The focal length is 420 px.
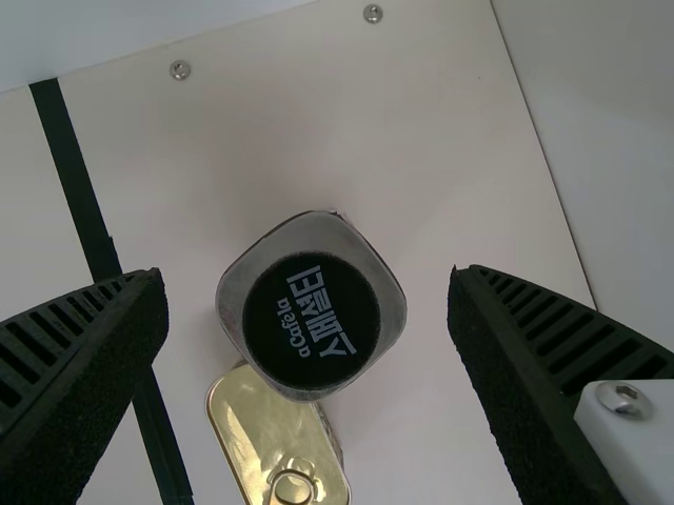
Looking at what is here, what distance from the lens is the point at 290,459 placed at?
0.23 meters

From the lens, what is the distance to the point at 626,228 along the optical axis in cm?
24.8

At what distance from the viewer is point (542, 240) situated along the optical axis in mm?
290

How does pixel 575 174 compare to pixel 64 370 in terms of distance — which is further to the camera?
pixel 575 174

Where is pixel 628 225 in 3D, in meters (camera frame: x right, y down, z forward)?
(0.174, -0.016, 0.245)

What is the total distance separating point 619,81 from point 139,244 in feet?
0.99

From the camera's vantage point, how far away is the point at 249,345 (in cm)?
11.5

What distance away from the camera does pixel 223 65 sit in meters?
0.28

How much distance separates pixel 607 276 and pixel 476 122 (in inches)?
5.40

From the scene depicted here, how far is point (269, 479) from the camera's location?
226mm

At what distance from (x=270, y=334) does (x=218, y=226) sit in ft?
0.58

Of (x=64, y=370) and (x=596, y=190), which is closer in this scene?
(x=64, y=370)

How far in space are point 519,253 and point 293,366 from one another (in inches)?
8.86

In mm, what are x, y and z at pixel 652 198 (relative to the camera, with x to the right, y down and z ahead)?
(171, -29, 223)

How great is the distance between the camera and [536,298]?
0.303 ft

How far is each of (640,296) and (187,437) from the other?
30.1 centimetres

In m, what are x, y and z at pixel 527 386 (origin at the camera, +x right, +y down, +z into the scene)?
(0.032, 0.023, 0.070)

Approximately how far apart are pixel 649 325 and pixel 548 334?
232mm

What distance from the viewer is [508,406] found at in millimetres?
78

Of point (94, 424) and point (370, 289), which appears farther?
point (370, 289)

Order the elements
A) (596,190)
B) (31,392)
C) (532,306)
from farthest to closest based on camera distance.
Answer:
(596,190) → (532,306) → (31,392)

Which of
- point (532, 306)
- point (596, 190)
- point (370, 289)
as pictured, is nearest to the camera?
point (532, 306)

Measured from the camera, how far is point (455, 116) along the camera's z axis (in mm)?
291
